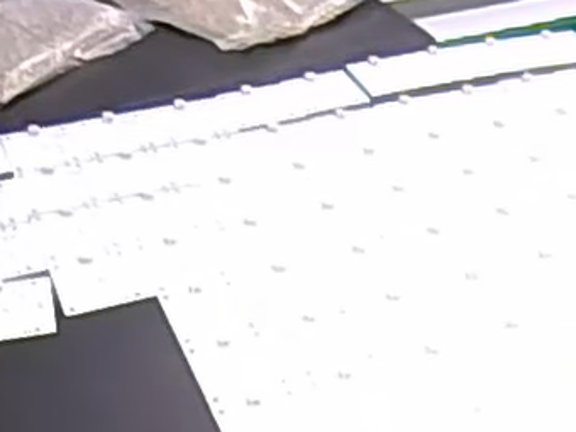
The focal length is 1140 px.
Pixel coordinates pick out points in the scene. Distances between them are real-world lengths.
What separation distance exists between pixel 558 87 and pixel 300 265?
267 millimetres

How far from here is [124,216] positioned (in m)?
0.646

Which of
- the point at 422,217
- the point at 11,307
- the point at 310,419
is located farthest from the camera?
the point at 422,217

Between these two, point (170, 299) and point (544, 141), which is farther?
point (544, 141)

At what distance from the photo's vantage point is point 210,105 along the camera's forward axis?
29.10 inches

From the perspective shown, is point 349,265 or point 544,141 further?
point 544,141

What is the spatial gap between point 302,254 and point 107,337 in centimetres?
11.7

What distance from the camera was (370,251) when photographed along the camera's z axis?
0.623 m

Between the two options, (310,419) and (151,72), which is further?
(151,72)

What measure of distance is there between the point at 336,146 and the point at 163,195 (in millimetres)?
115

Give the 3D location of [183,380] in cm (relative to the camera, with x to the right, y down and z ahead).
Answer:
(-4.9, 7.8, 54.2)

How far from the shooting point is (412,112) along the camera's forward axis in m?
0.743

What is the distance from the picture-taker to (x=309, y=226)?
639 millimetres

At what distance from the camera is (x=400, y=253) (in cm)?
62.4

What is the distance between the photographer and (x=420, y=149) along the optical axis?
0.708 m

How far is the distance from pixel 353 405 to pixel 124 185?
21.5 centimetres

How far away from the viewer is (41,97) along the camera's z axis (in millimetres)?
757

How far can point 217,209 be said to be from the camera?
2.135ft

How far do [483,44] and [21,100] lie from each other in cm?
32.4

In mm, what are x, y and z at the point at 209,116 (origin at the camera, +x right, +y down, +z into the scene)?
(-50, -63, 729)

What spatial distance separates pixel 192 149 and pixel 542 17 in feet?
1.115

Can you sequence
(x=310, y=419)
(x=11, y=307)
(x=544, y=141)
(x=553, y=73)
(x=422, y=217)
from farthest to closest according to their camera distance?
(x=553, y=73)
(x=544, y=141)
(x=422, y=217)
(x=11, y=307)
(x=310, y=419)

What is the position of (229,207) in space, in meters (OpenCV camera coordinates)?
(-0.033, -0.005, 0.651)
